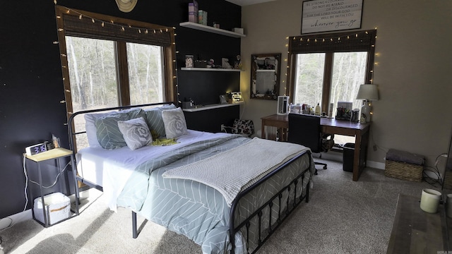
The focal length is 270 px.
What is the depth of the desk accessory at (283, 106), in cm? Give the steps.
Endpoints: (283, 95), (282, 114)
True span ≈ 33.0 cm
Span in the image = √((283 - 282)² + (114 - 95)²) = 19 px
Distance from the camera = focal length · true span / span in the image = 270 · 33.0 / 19 = 468.9 cm
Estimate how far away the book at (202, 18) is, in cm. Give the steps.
Endpoints: (202, 10), (202, 24)
True span ≈ 22.4 cm
Span in the image = 24 - 10 = 14 px
Distance from the camera = focal length · true span / span in the image = 270 · 22.4 / 14 = 432.0 cm
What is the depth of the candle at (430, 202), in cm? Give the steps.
Endpoints: (430, 188), (430, 213)
True span ≈ 15.4 cm
Span in the image = 213 - 188 = 25 px
Distance from the camera = focal length · true span / span in the image = 270 · 15.4 / 25 = 166.3 cm
